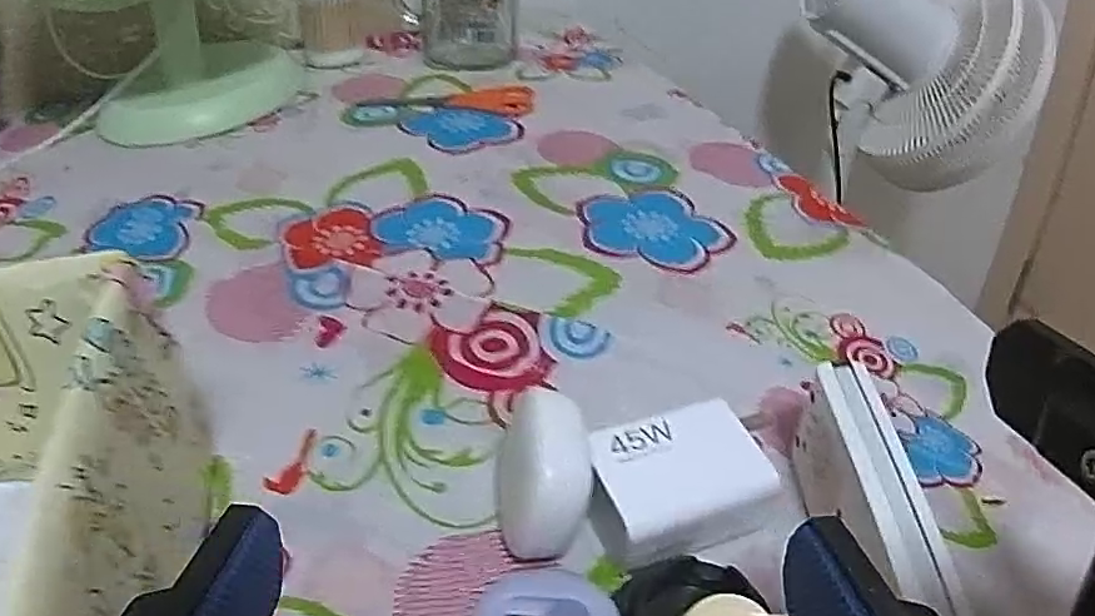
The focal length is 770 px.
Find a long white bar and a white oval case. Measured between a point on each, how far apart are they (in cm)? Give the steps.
Long white bar: at (890, 501), depth ≈ 20.5 cm
White oval case: at (546, 476), depth ≈ 22.0 cm
Difference across the image ≈ 10.2 cm
Depth difference = 22.0 - 20.5 = 1.5 cm
Distance = √(difference across the image² + depth difference²) = √(10.2² + 1.5²) = 10.3 cm
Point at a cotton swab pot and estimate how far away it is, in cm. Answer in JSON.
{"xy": [329, 19], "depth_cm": 59.1}
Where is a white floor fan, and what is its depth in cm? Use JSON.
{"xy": [934, 63], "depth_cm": 69.2}
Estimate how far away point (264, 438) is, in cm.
28.1
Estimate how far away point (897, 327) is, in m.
0.337
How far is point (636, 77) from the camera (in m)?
0.589
